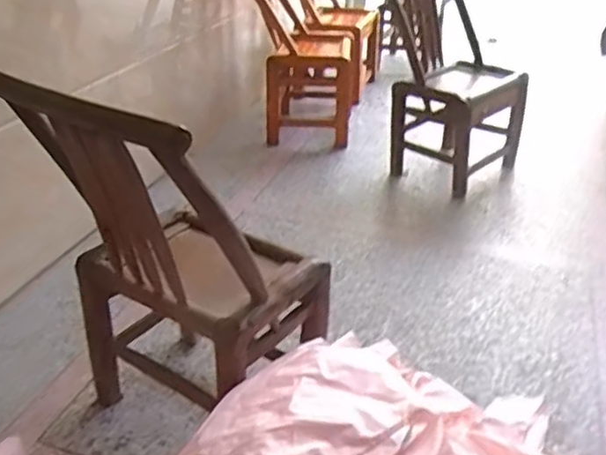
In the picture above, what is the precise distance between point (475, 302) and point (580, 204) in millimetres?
583

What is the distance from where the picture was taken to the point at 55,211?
144.9 cm

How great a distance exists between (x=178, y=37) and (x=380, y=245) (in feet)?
2.934

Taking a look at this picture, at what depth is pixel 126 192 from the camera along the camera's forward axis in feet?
2.885

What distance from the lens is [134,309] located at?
1412 millimetres

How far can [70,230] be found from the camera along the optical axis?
4.928 ft

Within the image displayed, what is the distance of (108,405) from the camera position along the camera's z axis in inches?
47.24

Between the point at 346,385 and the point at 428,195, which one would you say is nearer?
the point at 346,385

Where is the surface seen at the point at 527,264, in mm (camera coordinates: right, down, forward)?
(537, 86, 1621)

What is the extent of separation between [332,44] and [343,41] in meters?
0.046

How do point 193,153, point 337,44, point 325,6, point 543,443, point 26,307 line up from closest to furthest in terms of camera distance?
point 543,443 < point 26,307 < point 193,153 < point 337,44 < point 325,6

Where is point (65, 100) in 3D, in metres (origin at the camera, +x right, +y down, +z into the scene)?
(-0.285, -0.153, 0.763)

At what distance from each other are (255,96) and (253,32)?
267 mm

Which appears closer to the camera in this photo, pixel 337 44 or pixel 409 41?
pixel 409 41

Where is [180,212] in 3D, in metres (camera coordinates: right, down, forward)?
(-0.224, -0.029, 1.178)

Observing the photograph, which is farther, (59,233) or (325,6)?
(325,6)

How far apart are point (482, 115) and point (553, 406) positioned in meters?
0.894

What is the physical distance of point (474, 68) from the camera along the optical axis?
1.959 m

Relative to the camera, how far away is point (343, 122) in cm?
213.9

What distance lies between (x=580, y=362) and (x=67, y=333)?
102.2 cm

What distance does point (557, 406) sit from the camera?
1.235 meters

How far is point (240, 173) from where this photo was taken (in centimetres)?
196.8

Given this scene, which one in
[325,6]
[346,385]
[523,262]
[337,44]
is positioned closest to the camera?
[346,385]
